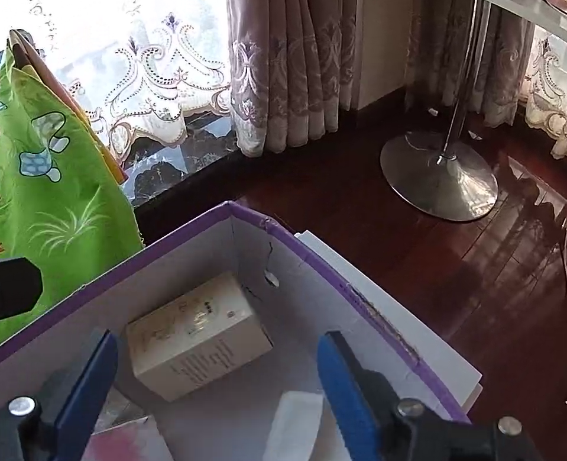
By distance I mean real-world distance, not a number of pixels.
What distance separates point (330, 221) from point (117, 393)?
0.86 meters

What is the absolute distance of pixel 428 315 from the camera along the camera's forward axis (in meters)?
0.87

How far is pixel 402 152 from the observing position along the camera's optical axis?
1.20 m

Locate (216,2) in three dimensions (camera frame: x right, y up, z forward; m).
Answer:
(-0.152, 0.603, 0.815)

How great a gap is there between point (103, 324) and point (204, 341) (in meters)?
0.08

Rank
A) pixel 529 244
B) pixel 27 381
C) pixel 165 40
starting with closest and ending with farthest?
pixel 27 381 < pixel 165 40 < pixel 529 244

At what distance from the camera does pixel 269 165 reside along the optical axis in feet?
3.86

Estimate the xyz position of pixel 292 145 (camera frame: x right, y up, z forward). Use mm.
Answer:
(33, 258, 1100)

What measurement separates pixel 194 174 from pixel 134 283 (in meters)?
0.86

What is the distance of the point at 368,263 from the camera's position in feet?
3.16

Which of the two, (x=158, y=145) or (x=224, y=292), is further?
(x=158, y=145)

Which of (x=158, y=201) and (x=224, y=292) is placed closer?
(x=224, y=292)

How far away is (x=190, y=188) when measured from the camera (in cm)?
107.3

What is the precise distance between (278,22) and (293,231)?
0.56m

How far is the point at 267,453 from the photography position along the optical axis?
9.55 inches

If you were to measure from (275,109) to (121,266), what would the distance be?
0.83 m

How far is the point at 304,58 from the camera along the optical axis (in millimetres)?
884

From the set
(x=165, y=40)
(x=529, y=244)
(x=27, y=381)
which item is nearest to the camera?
(x=27, y=381)

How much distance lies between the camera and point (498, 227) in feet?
3.38

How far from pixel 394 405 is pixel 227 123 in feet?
3.87

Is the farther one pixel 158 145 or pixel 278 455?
pixel 158 145

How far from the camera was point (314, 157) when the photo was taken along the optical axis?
1206 mm

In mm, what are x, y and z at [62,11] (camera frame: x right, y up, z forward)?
(-445, 479, 566)
